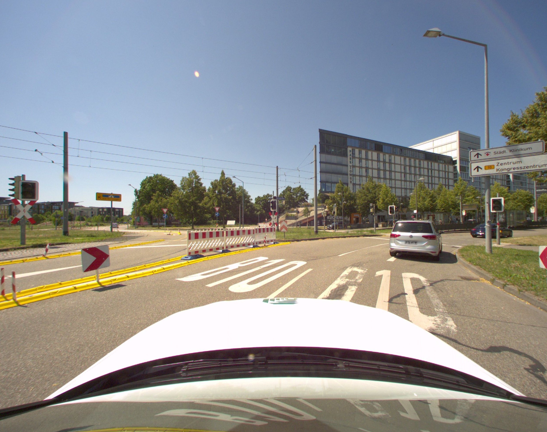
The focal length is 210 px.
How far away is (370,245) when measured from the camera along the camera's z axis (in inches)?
512

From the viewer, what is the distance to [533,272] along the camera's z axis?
552 centimetres

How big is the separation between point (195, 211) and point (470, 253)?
44.6 m

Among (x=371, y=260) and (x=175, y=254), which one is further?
(x=175, y=254)

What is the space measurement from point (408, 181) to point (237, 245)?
3352 inches

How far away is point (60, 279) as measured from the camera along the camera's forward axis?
501 cm

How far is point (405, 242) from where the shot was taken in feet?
26.3

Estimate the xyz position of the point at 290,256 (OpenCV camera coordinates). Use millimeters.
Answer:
(727, 1688, 8965)

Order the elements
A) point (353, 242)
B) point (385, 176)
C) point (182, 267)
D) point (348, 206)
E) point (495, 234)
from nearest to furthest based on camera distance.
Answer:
point (182, 267) → point (353, 242) → point (495, 234) → point (348, 206) → point (385, 176)

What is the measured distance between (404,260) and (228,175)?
141 feet

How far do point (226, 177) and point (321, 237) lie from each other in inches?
1274

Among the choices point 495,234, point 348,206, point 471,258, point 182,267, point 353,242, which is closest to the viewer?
point 182,267

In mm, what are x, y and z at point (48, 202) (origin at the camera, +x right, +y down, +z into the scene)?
(-11892, -712, 11484)

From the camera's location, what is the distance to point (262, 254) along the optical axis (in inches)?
370

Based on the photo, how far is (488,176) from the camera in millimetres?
9713

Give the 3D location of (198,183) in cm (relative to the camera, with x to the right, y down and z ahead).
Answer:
(-1699, -717, 4841)

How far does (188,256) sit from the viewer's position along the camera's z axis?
27.9ft

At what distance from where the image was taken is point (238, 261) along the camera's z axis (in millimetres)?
7583

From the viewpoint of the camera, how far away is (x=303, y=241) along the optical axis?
584 inches

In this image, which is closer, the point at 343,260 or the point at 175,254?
the point at 343,260

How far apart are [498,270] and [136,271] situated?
32.2ft

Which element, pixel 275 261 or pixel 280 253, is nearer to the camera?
pixel 275 261

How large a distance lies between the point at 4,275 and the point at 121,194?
22.1m
